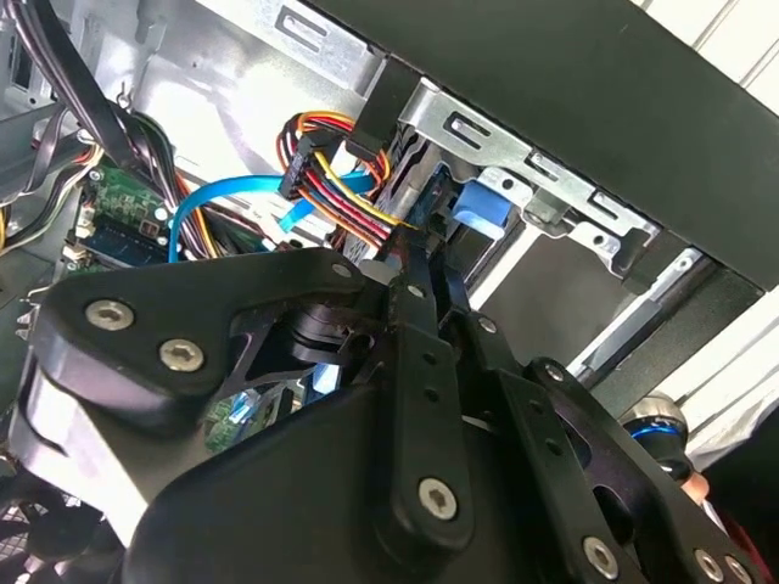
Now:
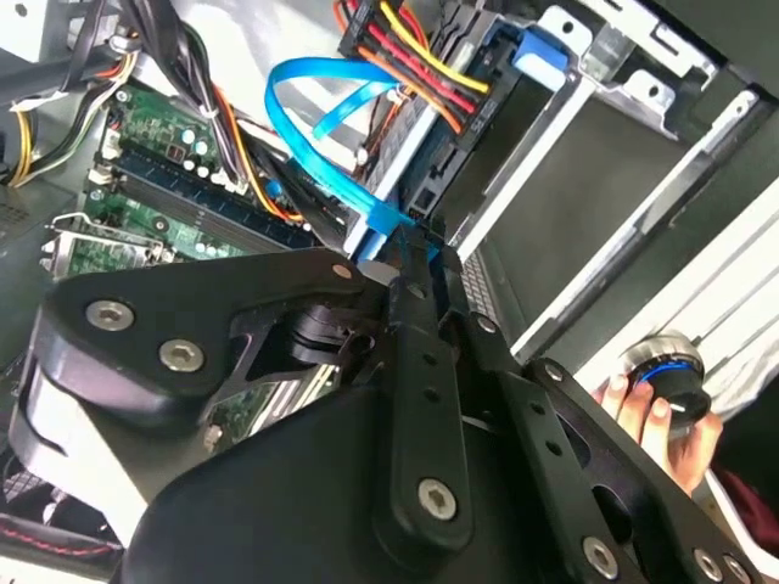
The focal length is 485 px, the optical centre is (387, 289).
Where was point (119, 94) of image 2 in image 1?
[92, 173]
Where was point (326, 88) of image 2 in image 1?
hidden
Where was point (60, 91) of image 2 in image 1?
[24, 192]
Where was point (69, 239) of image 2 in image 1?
hidden
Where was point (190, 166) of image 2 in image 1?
[163, 241]
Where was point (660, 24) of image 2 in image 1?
[597, 192]
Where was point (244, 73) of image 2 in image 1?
[217, 149]
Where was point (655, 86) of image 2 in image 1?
[600, 236]
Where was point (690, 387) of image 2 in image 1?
[674, 453]
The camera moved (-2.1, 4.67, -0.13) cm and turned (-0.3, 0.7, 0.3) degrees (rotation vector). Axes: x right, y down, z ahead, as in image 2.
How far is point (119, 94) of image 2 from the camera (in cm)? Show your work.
In image 1: (92, 173)
Lens distortion: small
With the camera's turn undone = (92, 173) rotated by (0.3, -0.7, -0.3) degrees = (83, 171)
Parallax in y = 171 − 94 = 77 px
Pixels from centre = 171 − 289 = -118 px
Depth = (focal length × move down − pixels from centre × move ahead) / parallax = (485 × 4.67 − (-118) × (-0.13)) / 77 = (2264.95 − 15.34) / 77 = 2249.61 / 77 = 29.2 cm
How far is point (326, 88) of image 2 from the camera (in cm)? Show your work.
In image 1: hidden, so can't triangulate
Depth ≈ 30.0 cm
